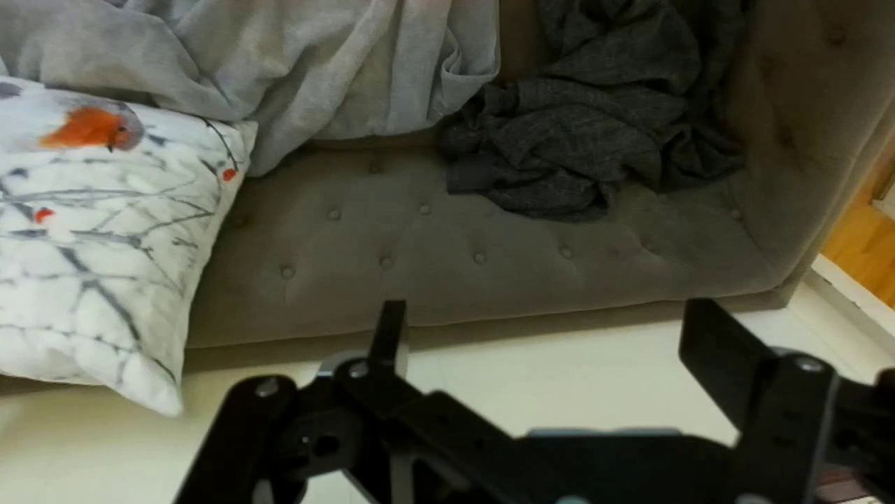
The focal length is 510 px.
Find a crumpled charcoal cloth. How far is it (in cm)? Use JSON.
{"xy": [594, 134], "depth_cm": 88.3}
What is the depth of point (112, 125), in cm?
69.3
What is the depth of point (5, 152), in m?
0.63
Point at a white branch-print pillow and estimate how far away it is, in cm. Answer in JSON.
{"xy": [104, 259], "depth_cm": 60.9}
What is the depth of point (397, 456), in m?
0.10
